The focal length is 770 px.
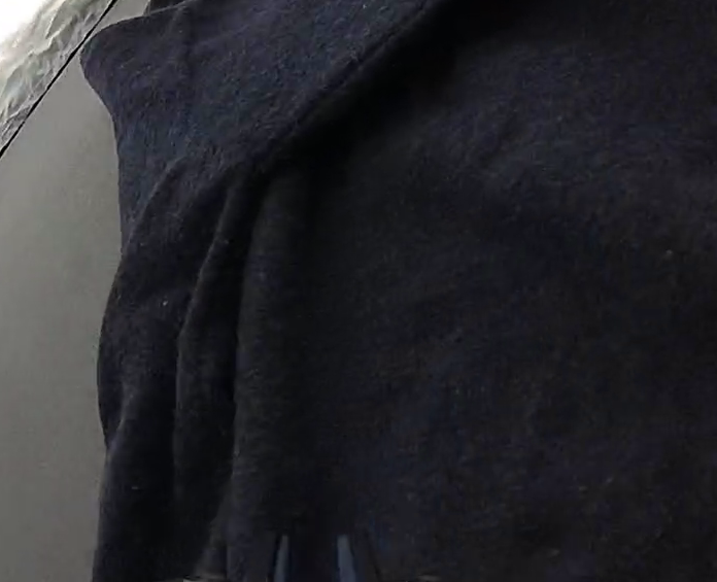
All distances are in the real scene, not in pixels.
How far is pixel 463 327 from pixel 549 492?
0.055 meters

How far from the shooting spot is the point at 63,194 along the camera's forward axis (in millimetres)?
510

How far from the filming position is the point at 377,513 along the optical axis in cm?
20.6

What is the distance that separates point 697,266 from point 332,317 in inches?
4.79

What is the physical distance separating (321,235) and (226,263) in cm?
3.5

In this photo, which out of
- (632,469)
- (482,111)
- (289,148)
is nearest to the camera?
(632,469)

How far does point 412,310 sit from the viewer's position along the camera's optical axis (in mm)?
224

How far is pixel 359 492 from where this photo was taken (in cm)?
21.2

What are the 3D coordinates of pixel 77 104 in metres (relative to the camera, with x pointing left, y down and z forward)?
(0.217, -0.149, 0.561)

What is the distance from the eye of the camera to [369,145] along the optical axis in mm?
260

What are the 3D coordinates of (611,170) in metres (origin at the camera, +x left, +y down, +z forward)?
(-0.064, -0.031, 0.185)

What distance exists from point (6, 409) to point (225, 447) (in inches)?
11.12

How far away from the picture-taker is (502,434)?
187mm

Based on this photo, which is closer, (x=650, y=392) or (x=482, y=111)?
(x=650, y=392)

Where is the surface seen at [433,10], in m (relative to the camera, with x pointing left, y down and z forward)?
(-0.025, -0.092, 0.241)

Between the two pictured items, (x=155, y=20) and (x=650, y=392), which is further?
(x=155, y=20)

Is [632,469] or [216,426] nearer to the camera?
[632,469]

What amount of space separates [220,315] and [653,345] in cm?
15.0

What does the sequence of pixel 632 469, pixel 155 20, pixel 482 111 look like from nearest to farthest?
pixel 632 469 → pixel 482 111 → pixel 155 20

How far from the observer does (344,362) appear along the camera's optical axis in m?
0.233

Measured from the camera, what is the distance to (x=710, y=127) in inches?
6.71

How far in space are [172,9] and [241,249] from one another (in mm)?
199

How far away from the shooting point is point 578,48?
21.0 centimetres
